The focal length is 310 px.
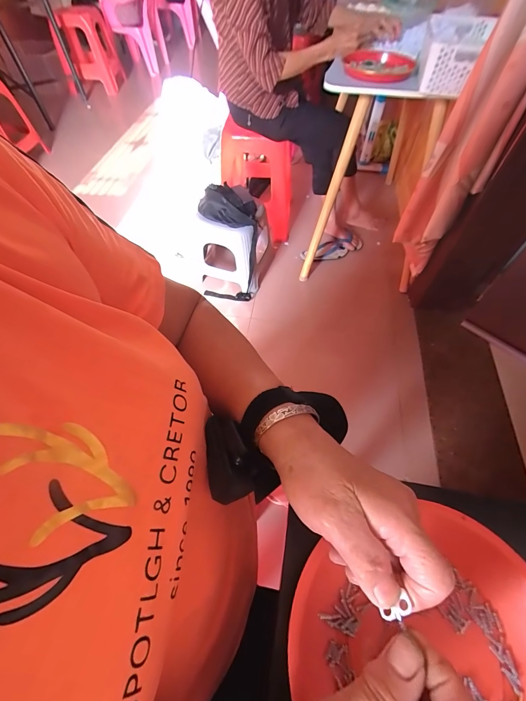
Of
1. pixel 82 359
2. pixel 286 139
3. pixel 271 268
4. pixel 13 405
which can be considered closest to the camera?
pixel 13 405

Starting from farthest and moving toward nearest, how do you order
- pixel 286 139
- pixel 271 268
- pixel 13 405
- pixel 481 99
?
pixel 271 268 → pixel 286 139 → pixel 481 99 → pixel 13 405

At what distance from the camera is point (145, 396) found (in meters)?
0.195

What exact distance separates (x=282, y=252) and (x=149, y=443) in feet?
5.029

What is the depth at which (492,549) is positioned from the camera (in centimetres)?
24.4

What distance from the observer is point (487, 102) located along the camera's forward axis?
0.755 meters

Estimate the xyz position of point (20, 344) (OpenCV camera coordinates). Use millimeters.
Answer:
(-117, -3, 150)

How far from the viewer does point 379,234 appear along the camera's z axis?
5.094 ft

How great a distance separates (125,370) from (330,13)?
1.540m

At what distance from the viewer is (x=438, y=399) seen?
1176mm

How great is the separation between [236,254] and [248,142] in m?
0.478

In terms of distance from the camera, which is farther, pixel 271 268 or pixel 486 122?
pixel 271 268

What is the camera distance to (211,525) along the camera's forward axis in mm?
248

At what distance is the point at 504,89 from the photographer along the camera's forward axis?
713 mm

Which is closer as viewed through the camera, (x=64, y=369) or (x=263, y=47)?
(x=64, y=369)

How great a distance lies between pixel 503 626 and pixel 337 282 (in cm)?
140.3

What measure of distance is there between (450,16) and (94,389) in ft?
4.410

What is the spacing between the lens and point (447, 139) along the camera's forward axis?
865mm

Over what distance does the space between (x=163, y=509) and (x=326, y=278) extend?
1.465 m

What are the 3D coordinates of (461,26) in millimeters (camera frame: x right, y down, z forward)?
(564, -922, 886)

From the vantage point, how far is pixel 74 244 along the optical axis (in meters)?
0.197

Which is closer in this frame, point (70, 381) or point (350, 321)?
point (70, 381)

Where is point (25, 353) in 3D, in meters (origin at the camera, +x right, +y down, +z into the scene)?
(-0.115, 0.002, 0.151)
